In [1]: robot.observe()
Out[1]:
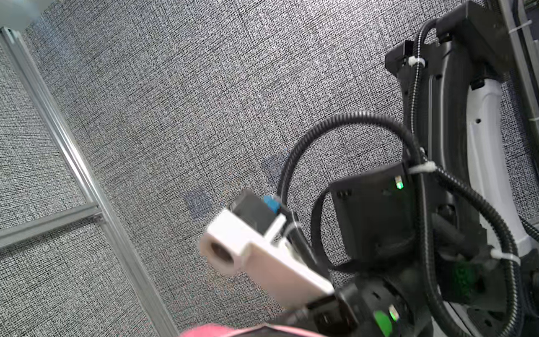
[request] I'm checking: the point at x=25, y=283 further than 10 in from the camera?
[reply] yes
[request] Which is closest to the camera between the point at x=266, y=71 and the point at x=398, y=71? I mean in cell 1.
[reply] the point at x=398, y=71
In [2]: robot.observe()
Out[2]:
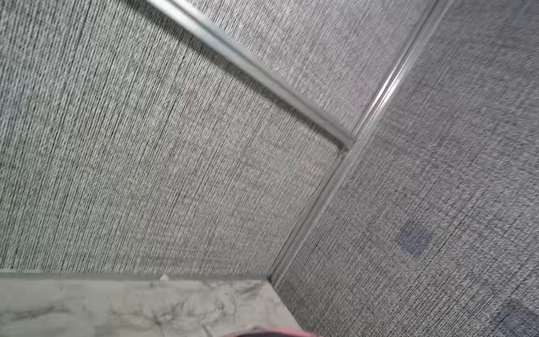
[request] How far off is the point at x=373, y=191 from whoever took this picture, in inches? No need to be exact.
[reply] 30 in
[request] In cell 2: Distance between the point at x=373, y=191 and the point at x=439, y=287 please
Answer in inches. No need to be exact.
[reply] 10 in
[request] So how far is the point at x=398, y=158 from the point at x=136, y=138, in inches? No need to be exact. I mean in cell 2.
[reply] 24 in
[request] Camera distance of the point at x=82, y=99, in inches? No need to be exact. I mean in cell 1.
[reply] 30 in
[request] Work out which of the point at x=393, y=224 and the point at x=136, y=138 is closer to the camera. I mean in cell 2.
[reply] the point at x=136, y=138
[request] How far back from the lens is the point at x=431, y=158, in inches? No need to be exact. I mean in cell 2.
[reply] 27 in
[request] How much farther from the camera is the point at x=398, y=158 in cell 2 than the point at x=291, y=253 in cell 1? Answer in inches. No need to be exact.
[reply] 22 in
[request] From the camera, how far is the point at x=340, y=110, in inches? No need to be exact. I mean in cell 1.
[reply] 26 in
